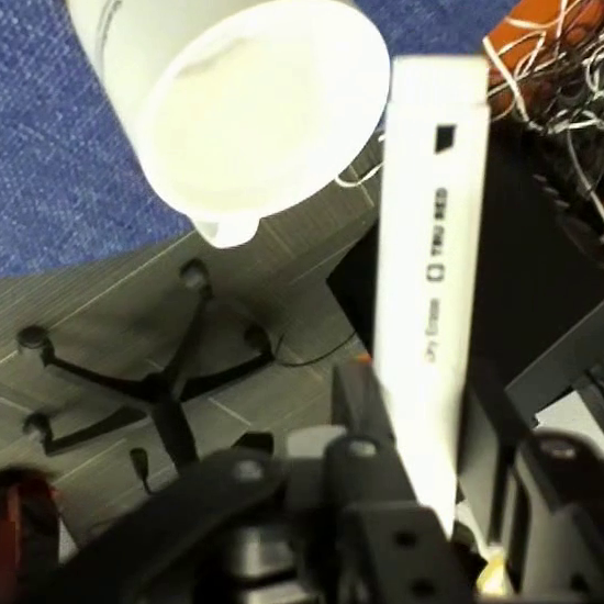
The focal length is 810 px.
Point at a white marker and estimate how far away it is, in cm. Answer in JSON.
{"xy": [428, 247], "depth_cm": 14.8}
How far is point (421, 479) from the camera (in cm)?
16.0
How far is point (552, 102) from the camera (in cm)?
172.1
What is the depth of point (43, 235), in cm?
41.3
